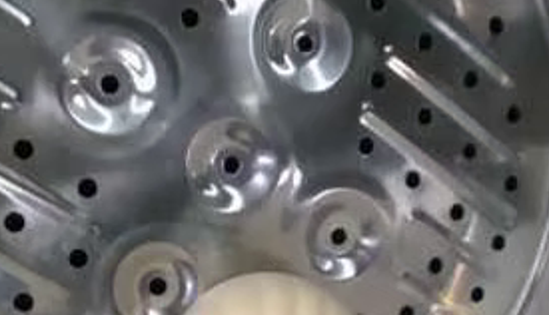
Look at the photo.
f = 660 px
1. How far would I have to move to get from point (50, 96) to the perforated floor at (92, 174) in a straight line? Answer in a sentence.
Point (50, 96) and the perforated floor at (92, 174) sit about 2.9 centimeters from each other.
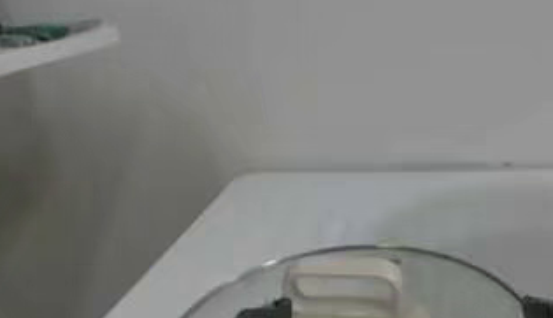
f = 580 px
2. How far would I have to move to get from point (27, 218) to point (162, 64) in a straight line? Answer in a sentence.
Point (27, 218) and point (162, 64) sit about 35.0 centimeters from each other.
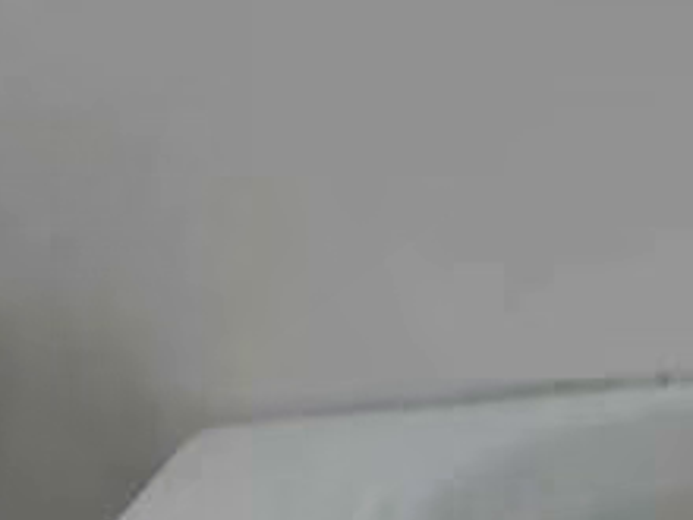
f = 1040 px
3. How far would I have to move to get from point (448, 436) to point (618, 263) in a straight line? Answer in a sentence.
Point (448, 436) and point (618, 263) sit about 17.2 centimeters from each other.
